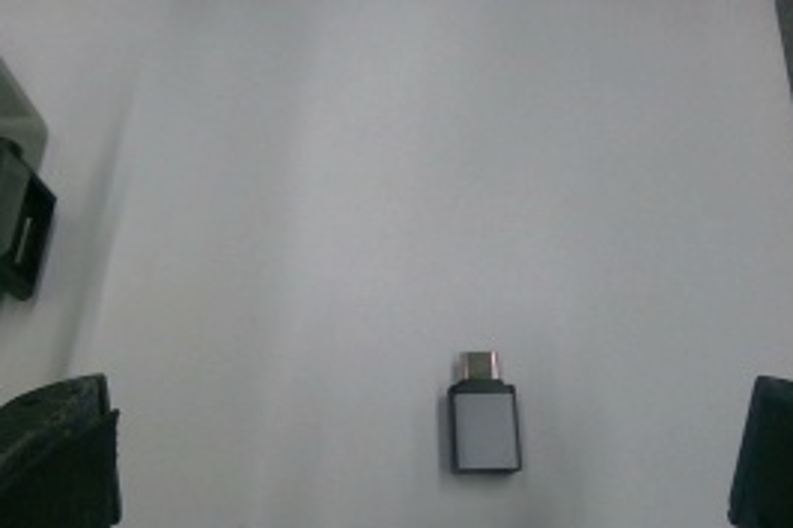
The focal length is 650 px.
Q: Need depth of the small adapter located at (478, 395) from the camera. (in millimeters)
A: Around 138 mm
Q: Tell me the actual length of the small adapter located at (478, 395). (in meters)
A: Around 0.026 m
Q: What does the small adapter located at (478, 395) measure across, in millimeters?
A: Around 14 mm
